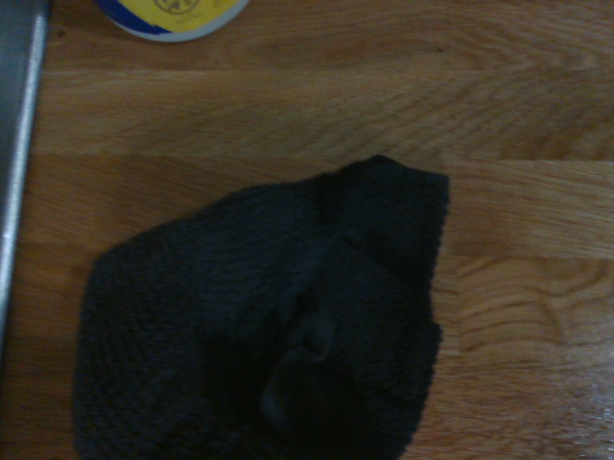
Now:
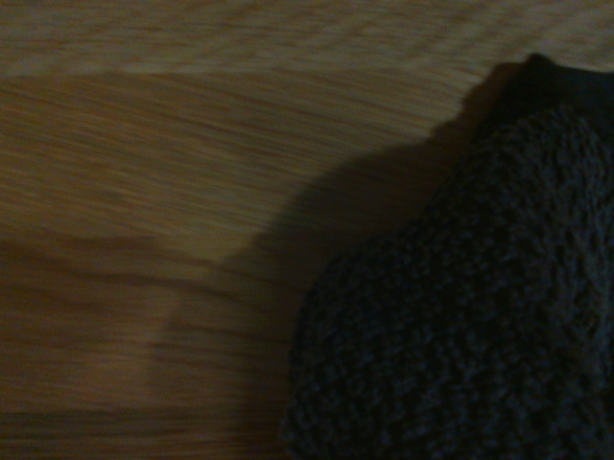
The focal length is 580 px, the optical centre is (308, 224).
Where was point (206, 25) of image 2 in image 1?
[195, 132]
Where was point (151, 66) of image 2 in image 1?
[163, 153]
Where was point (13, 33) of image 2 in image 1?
[93, 133]
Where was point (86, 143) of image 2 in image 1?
[125, 193]
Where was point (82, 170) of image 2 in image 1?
[121, 208]
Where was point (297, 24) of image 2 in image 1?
[245, 133]
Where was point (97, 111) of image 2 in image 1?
[132, 177]
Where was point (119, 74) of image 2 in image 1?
[146, 157]
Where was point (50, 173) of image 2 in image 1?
[104, 209]
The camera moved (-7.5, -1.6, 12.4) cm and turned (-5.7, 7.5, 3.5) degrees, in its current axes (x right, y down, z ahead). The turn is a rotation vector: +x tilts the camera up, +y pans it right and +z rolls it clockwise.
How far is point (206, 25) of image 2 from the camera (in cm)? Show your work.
Same point in image 1: (195, 132)
Lens distortion: small
Without the rotation = (195, 132) rotated by (5.7, -7.5, -3.5) degrees = (103, 77)
Shift in x = 103 - 206 = -103 px
Pixels from centre = 103 - 308 = -205 px
Depth = (focal length * move right - pixels from centre * move ahead) / shift = (580 * (-7.5) - (-205) * 12.4) / (-103) = (-4350 - (-2542)) / (-103) = -1808 / (-103) = 17.6 cm
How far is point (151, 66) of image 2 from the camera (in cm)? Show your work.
Same point in image 1: (163, 153)
Lens distortion: small
Without the rotation = (163, 153) rotated by (5.7, -7.5, -3.5) degrees = (70, 101)
Shift in x = 70 - 151 = -81 px
Pixels from centre = 70 - 308 = -238 px
Depth = (focal length * move right - pixels from centre * move ahead) / shift = (580 * (-7.5) - (-238) * 12.4) / (-81) = (-4350 - (-2951.2)) / (-81) = -1398.8 / (-81) = 17.3 cm
